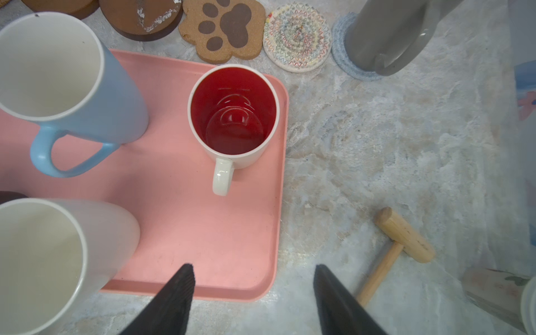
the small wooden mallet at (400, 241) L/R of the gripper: right
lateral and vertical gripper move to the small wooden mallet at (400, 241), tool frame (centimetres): 18.4 to the right, 9.9 down
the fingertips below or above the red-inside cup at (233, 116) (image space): below
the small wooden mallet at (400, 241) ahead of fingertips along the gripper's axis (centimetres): 11.5
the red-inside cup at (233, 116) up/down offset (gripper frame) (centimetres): 3.5 up
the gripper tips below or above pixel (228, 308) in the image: above
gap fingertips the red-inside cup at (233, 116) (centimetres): 18.5
